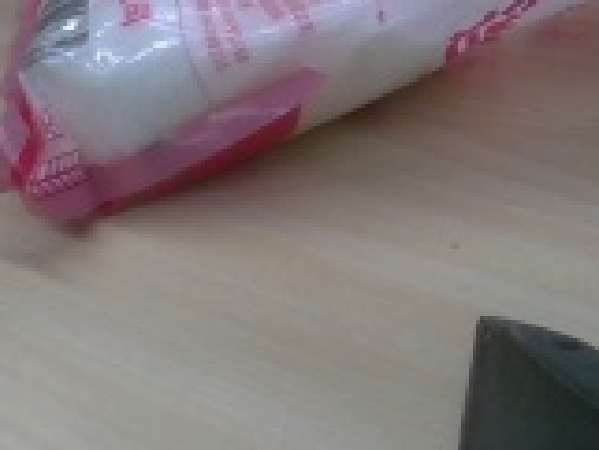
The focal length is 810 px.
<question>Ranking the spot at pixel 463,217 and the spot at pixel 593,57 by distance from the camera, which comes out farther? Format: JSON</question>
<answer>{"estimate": "spot at pixel 593,57"}</answer>
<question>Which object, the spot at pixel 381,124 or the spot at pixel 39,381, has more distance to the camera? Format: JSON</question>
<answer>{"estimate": "spot at pixel 381,124"}</answer>
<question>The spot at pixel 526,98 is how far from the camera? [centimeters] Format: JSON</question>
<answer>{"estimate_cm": 25.0}</answer>
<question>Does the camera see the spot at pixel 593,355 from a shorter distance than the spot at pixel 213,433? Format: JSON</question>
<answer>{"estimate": true}</answer>
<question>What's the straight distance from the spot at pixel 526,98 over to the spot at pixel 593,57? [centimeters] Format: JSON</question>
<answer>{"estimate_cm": 2.8}</answer>
